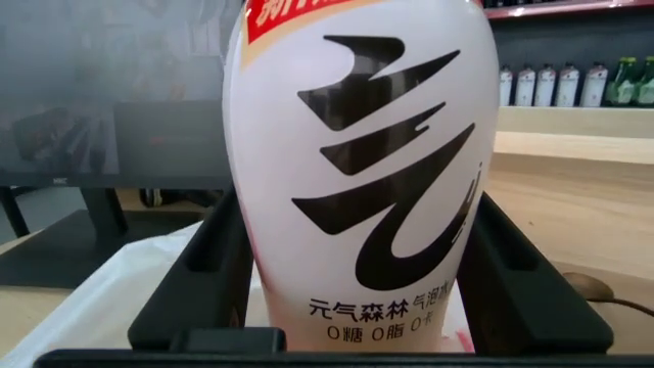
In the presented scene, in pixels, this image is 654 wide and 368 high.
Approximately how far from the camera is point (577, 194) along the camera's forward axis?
0.357 meters

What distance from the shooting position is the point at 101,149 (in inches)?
15.53

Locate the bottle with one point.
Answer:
[352, 184]

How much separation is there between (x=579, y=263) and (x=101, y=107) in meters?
0.584

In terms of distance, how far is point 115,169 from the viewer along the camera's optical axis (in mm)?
393

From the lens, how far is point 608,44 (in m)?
1.547

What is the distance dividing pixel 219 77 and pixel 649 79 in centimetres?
188.7

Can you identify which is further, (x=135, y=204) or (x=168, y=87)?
(x=135, y=204)

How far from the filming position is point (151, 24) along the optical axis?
14.12 inches

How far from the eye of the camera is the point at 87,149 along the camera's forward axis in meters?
0.400

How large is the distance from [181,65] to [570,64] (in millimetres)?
1926

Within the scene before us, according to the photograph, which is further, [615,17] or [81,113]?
[615,17]

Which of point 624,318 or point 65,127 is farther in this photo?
point 65,127

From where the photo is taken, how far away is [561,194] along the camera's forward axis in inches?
14.30

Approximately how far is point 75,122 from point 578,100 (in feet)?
6.521

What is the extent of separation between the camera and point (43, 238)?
516 mm

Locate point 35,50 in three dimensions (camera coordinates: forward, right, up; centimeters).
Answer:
(39.7, -34.8, 16.1)

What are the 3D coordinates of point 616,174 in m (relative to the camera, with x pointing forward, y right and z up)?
(0.335, 0.296, 0.011)
